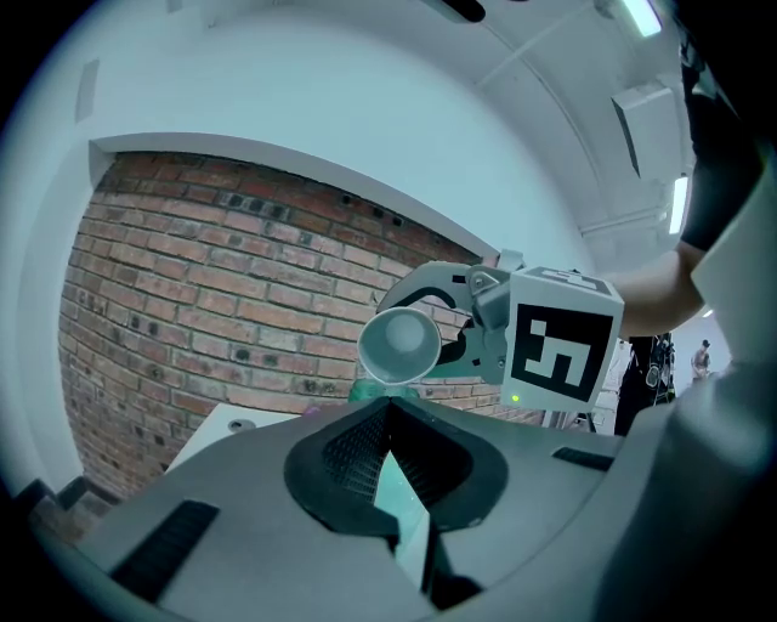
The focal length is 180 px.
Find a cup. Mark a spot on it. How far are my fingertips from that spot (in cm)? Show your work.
Where the fingertips would meet: at (401, 394), depth: about 11.0 cm
Cup: at (397, 345), depth: about 18.7 cm
Ahead = object depth - fingertip depth = 18.7 - 11.0 = 7.7 cm
Right of the fingertips: about 0.1 cm
Down from the fingertips: about -1.7 cm
Total distance = sqrt(ahead^2 + right^2 + down^2) = sqrt(7.7^2 + 0.1^2 + (-1.7)^2) = 7.9 cm
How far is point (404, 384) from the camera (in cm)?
16.6
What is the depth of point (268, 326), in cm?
44.0
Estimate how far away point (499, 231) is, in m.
0.673
